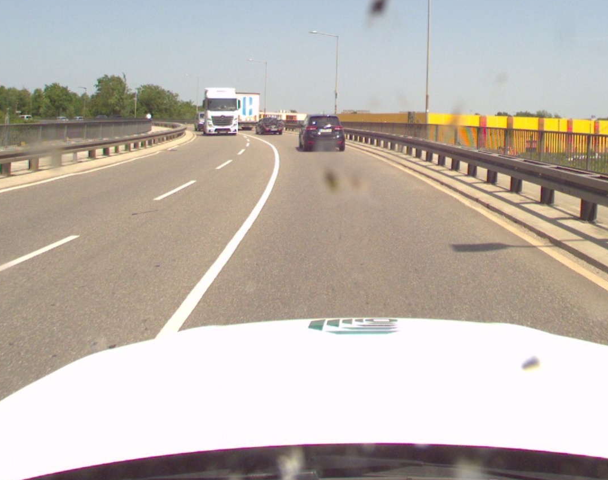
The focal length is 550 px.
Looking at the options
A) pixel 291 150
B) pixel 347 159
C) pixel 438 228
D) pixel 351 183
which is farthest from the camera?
pixel 291 150

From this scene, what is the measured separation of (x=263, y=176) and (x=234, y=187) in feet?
7.11

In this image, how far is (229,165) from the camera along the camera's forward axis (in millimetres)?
16699

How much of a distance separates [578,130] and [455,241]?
8.04m

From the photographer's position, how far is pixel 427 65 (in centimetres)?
2591

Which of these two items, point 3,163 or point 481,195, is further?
point 3,163

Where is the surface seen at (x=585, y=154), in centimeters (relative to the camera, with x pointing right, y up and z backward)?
(660, 190, -1224)

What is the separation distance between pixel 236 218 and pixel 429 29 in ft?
69.9

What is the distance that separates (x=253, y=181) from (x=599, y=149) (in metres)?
7.81

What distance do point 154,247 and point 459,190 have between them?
6.17 metres

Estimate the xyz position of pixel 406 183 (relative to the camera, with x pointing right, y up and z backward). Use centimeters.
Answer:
(225, 119, -1179)

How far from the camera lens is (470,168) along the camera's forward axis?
40.5ft

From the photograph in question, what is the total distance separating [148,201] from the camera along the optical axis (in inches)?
393

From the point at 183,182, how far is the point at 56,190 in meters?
2.56

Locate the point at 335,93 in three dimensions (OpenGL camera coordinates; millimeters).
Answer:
(2826, 12465, -46269)

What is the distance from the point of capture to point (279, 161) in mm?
17664

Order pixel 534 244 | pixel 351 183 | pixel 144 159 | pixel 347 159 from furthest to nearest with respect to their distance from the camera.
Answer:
pixel 144 159 → pixel 347 159 → pixel 351 183 → pixel 534 244

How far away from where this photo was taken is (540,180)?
25.8ft

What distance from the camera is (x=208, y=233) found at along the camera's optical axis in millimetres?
7221

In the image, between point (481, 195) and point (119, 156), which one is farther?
point (119, 156)

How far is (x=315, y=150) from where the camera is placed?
73.8 ft

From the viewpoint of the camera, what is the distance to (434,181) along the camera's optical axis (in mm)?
12016

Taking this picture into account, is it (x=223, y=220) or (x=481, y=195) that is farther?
(x=481, y=195)
